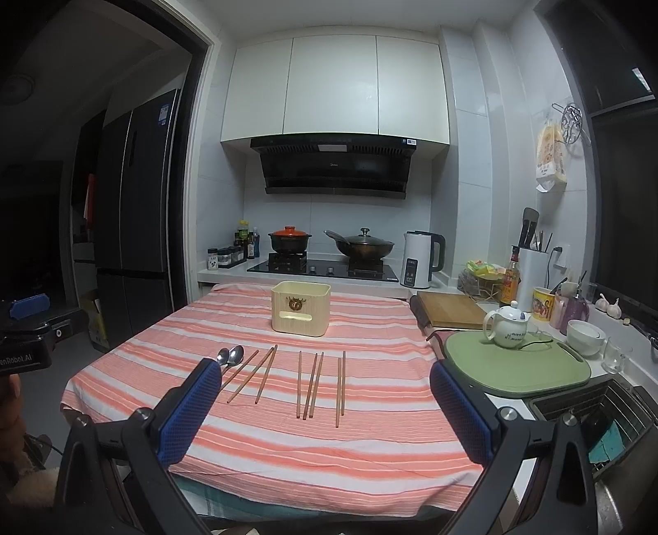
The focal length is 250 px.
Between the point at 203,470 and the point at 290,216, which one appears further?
the point at 290,216

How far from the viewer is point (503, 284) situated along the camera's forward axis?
80.3cm

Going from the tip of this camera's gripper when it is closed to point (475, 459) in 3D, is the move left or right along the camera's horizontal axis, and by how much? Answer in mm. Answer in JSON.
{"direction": "right", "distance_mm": 52}

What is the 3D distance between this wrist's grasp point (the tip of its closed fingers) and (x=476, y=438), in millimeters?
85

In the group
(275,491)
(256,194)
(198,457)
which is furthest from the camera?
(256,194)

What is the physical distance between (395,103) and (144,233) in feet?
4.976

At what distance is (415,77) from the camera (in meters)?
0.960

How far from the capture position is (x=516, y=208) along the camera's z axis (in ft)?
2.678

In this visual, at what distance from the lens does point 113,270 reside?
1230 millimetres

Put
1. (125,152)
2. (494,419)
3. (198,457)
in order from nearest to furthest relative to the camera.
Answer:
(494,419)
(198,457)
(125,152)

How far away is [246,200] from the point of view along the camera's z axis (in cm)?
164.0

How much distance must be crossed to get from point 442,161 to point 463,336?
3.539 feet

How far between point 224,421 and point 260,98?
1486 mm

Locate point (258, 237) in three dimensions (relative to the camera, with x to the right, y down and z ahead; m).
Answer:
(-0.446, -0.314, 1.640)

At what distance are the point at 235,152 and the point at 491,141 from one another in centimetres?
148.2

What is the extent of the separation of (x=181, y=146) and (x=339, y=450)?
1.331 m

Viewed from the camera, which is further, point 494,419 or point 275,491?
point 275,491

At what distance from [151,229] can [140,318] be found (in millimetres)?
568

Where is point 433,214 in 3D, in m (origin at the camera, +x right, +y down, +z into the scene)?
(0.676, -0.434, 1.427)

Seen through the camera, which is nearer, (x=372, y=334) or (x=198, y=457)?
(x=198, y=457)

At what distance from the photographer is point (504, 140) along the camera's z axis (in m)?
0.772

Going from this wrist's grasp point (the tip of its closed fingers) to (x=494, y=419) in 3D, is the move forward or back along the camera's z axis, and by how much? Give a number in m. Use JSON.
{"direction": "back", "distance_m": 0.066}

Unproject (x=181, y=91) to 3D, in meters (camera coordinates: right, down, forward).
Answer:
(-0.756, -1.019, 0.881)

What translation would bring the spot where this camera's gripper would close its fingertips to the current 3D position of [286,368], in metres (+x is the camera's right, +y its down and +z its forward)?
(-0.087, 0.154, 0.422)

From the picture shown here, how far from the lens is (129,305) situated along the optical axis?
49.23 inches

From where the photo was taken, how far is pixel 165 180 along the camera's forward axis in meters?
1.024

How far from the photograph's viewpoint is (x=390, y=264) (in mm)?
1559
